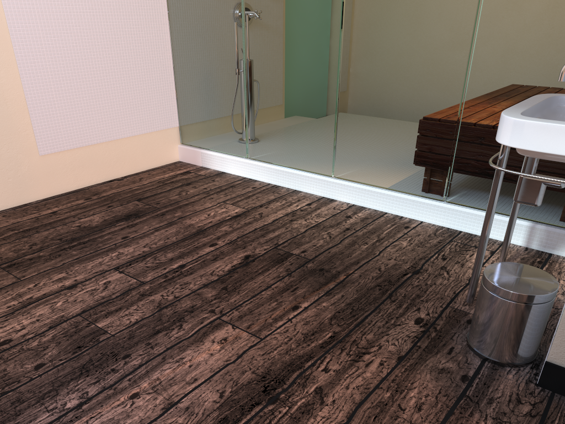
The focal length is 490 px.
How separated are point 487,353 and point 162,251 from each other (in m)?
1.46

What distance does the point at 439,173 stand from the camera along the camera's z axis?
2.52 meters

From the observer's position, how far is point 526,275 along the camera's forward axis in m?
1.54

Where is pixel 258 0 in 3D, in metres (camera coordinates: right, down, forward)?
(-0.14, -1.34, 2.84)

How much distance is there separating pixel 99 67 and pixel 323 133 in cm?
144

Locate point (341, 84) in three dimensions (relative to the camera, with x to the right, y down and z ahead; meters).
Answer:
(0.32, -0.81, 2.69)

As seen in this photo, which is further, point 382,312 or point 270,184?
point 270,184

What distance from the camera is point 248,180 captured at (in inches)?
130

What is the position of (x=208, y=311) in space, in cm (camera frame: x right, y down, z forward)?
(-28, 30, 185)

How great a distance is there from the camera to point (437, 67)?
235 cm

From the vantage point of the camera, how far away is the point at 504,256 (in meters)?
2.11

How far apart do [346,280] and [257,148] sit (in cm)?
145

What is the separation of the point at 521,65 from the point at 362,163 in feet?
3.09

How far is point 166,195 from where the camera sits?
3017 millimetres

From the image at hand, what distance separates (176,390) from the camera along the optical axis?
1479 mm

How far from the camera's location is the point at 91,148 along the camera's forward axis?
3117 millimetres

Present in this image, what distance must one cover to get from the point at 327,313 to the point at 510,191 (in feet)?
3.81

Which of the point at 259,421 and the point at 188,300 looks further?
the point at 188,300

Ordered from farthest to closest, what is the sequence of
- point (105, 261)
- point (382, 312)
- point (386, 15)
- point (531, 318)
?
point (386, 15) > point (105, 261) > point (382, 312) > point (531, 318)

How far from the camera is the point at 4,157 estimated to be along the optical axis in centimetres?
271

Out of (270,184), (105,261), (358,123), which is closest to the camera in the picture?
(105,261)

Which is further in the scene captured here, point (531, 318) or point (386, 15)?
point (386, 15)

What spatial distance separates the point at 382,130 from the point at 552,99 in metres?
0.95
